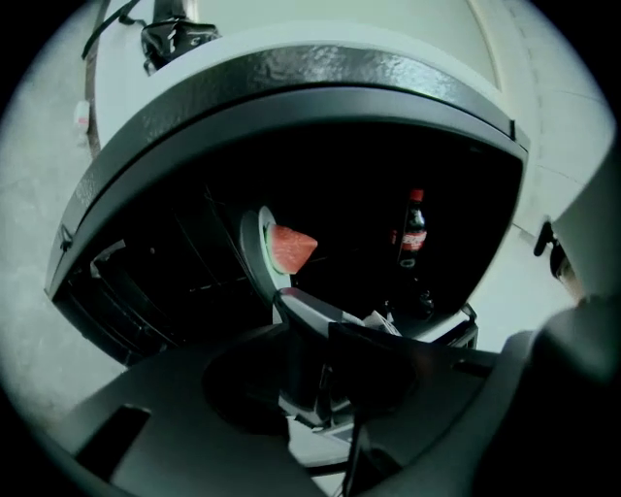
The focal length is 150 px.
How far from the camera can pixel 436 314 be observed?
23.7 cm

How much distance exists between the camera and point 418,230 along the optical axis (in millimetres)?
187

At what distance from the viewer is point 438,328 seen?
217 millimetres

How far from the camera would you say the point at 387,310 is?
277 millimetres

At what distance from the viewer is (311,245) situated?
193 mm

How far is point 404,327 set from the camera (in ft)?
0.793

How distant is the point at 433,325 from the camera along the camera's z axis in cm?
22.4

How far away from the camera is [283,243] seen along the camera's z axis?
0.179 m
